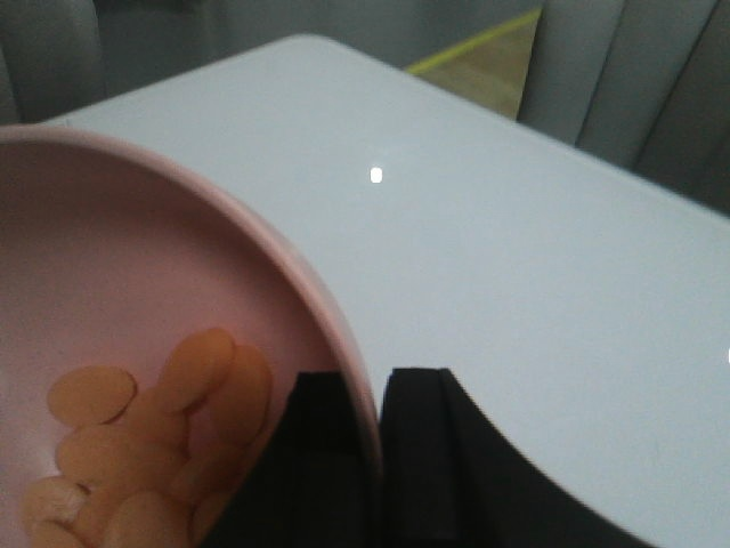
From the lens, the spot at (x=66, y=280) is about 5.9 in away.
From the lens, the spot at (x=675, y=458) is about 14.3 in away.
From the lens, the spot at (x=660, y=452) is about 14.4 in away.
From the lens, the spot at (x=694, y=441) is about 14.7 in away.
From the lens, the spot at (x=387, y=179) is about 22.7 in away.
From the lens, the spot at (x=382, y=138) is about 25.0 in away.
